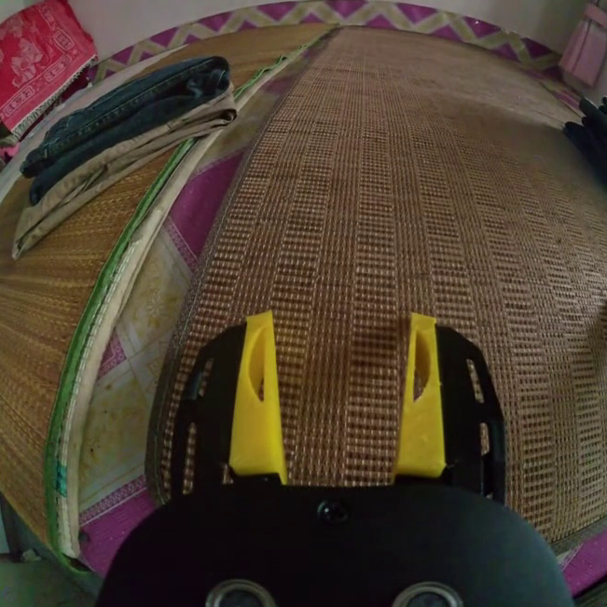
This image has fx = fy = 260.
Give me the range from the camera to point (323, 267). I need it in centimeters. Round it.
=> 24
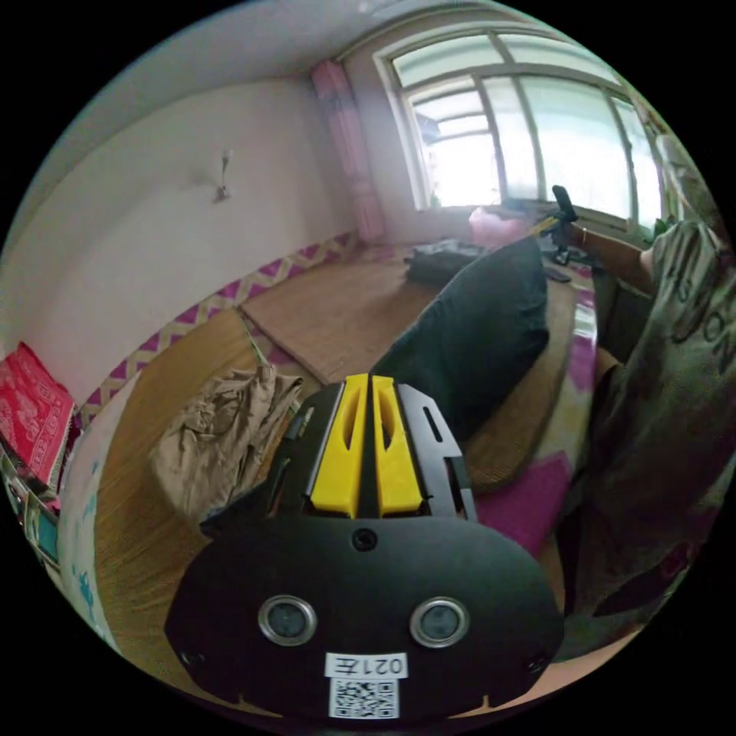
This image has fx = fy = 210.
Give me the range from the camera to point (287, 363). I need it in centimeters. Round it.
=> 75
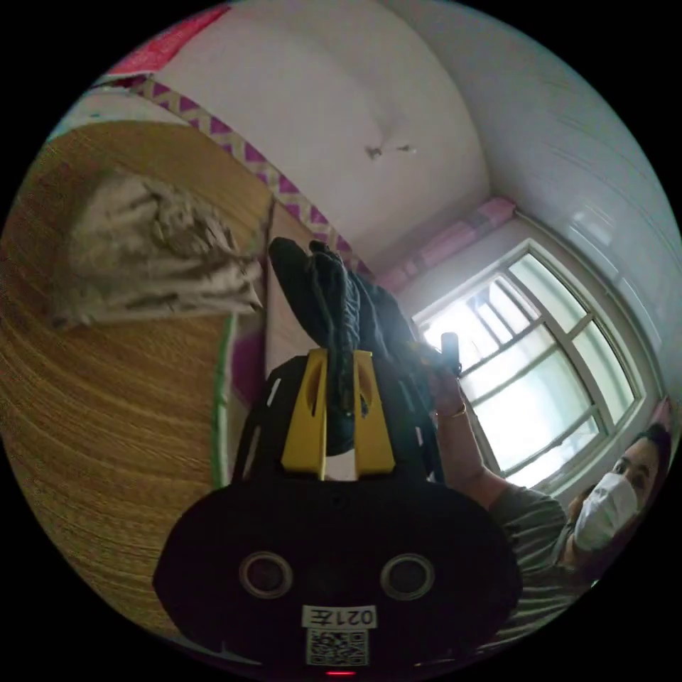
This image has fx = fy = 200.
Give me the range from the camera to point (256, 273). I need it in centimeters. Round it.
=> 47
